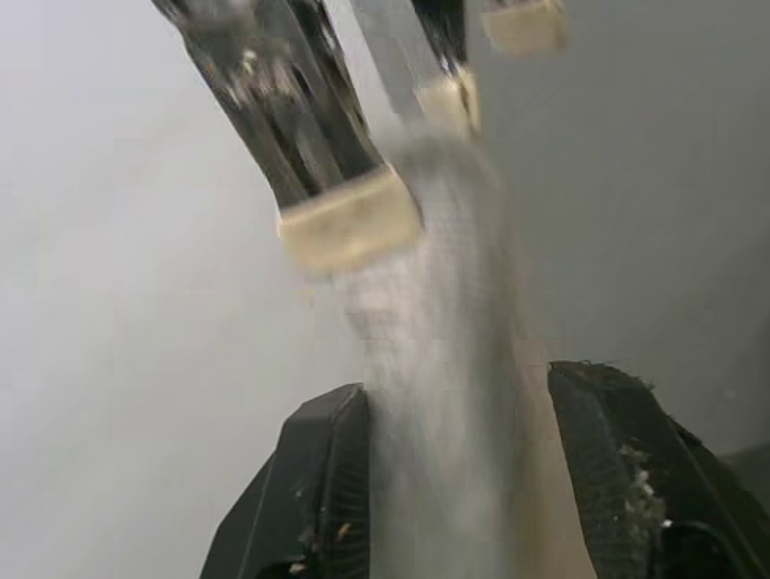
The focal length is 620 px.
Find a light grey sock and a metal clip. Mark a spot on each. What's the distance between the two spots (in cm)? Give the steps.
Light grey sock: pixel (439, 381), depth ≈ 9.9 cm
Metal clip: pixel (324, 170), depth ≈ 8.5 cm
Gap in the image plane ≈ 3.4 cm
Depth gap = 9.9 - 8.5 = 1.4 cm
Total distance = √(gap in the image plane² + depth gap²) = √(3.4² + 1.4²) = 3.7 cm
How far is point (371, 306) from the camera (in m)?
0.10
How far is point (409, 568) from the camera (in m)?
0.10
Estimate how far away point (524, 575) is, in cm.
9.8
